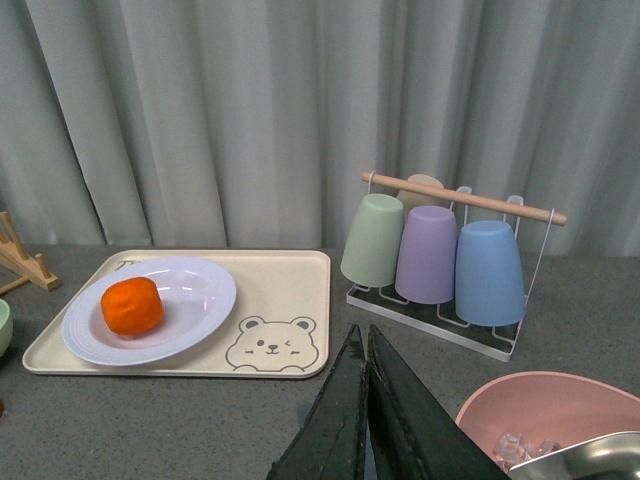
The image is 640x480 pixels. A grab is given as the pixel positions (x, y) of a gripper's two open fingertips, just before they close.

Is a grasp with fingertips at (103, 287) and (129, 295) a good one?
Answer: Yes

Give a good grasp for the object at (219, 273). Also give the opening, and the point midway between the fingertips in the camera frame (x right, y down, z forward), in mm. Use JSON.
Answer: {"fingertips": [[188, 314], [242, 322]], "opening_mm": 81, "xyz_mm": [-146, 101, 550]}

